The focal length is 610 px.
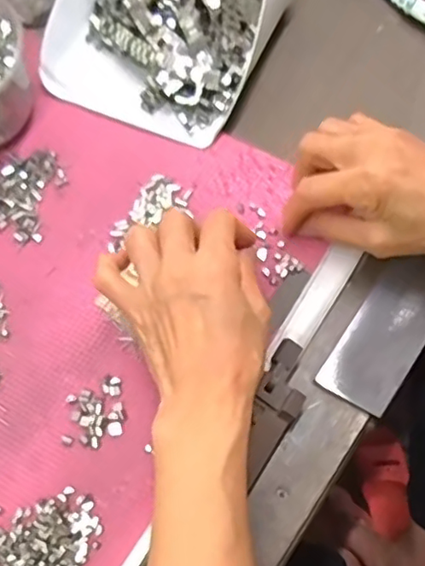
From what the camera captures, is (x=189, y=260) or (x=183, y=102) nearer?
(x=189, y=260)

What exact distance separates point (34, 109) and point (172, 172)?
120 millimetres

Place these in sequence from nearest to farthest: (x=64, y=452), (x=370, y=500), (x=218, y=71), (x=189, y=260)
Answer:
1. (x=189, y=260)
2. (x=64, y=452)
3. (x=218, y=71)
4. (x=370, y=500)

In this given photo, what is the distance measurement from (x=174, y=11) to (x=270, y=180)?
136mm

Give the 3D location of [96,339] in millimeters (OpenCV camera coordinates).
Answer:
(-76, 40, 415)

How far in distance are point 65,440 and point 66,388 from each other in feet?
0.11

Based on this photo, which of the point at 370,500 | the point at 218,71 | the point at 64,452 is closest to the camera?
the point at 64,452

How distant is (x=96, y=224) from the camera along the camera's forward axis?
1.490 feet

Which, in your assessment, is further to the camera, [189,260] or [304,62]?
[304,62]

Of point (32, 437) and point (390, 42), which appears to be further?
point (390, 42)

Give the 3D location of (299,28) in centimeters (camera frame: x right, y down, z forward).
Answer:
(7.1, -19.4, 52.1)

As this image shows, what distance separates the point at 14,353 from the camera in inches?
16.45

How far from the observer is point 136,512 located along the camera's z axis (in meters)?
0.36

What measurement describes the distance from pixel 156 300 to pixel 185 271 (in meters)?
0.02

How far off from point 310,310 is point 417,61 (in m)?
0.22

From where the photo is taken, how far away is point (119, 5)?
490 millimetres

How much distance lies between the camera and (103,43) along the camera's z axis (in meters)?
0.51

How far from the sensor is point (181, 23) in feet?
1.56

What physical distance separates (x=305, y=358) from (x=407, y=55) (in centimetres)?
25.6

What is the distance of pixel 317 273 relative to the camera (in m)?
0.41

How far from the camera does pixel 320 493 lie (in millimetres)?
361

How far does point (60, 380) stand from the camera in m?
0.41

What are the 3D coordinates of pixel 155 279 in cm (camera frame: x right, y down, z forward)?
(-3.0, 0.0, 34.6)
